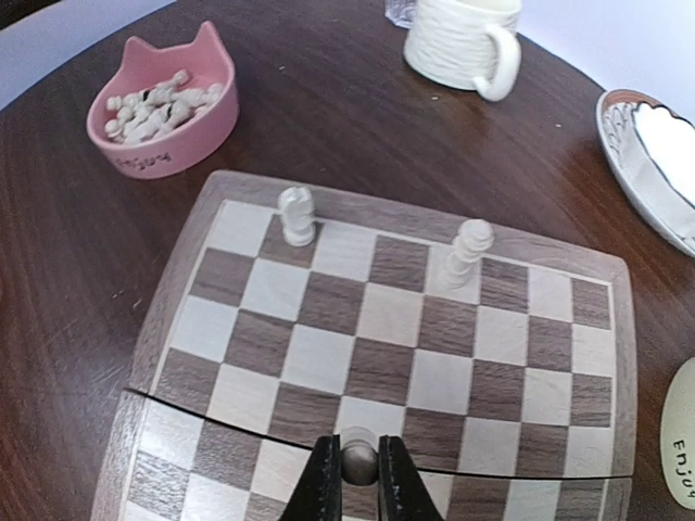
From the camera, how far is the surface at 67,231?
About 22.6 cm.
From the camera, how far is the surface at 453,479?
About 14.9 cm.
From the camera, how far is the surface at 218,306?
About 18.3 cm.
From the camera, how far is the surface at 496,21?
About 23.9 cm.
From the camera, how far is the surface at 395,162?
About 26.2 cm.
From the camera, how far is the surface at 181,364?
About 16.7 cm.
